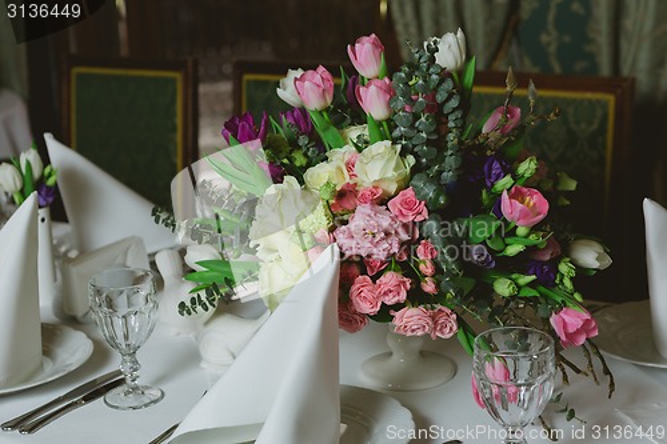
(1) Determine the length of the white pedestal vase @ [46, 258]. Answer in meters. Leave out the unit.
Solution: 0.13
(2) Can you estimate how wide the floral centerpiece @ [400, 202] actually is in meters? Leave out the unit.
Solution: 0.44
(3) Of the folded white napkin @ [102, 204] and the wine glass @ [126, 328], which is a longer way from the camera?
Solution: folded white napkin
